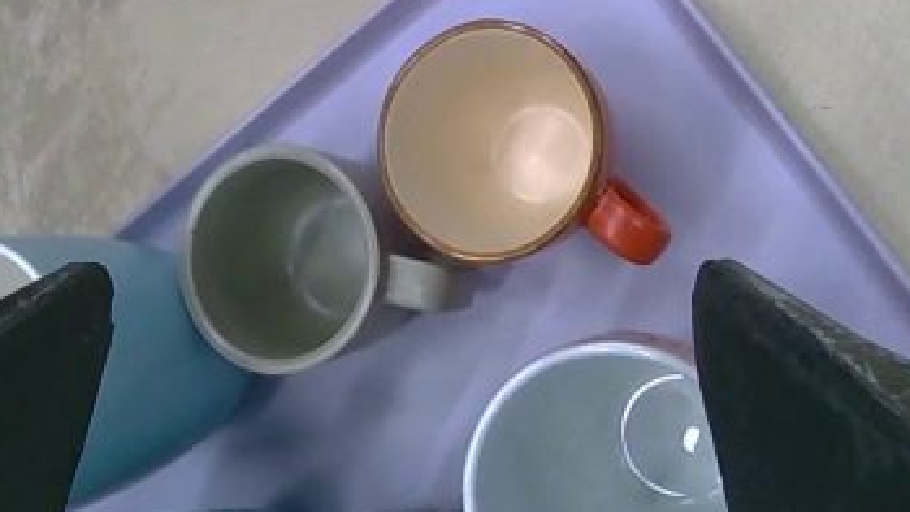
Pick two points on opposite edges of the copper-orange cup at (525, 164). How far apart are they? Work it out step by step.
Real size ≈ 6.1 cm
Endpoints: (524, 256), (527, 28)
Size in the image = sqrt((527 - 524)^2 + (256 - 28)^2) = 228 px
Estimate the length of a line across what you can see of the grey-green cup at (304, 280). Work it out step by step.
Real size ≈ 6.9 cm
Endpoints: (205, 181), (365, 341)
Size in the image = sqrt((365 - 205)^2 + (341 - 181)^2) = 226 px
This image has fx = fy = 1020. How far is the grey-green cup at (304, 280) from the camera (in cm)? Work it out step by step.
Depth = focal length * real size / size in the image = 1020 * 6.9 / 226 = 31.1 cm
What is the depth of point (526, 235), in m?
0.265
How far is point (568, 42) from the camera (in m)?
0.321
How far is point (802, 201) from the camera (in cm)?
29.0
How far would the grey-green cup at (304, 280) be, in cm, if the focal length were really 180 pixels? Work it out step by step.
Depth = focal length * real size / size in the image = 180 * 6.9 / 226 = 5.5 cm
